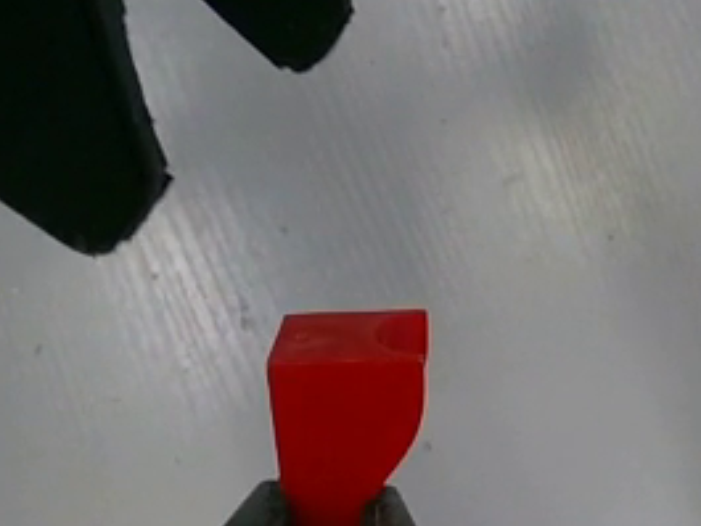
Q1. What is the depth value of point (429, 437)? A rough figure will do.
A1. approx. 13 inches

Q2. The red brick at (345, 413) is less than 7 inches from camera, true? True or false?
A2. true

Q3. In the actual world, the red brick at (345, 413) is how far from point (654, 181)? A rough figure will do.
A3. approx. 9 inches

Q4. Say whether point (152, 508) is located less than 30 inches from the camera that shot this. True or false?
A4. true

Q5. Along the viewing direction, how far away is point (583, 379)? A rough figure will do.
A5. approx. 13 inches

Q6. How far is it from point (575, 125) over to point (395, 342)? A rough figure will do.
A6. approx. 9 inches

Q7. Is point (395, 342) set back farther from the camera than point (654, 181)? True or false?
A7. false

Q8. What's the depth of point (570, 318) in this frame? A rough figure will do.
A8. approx. 13 inches

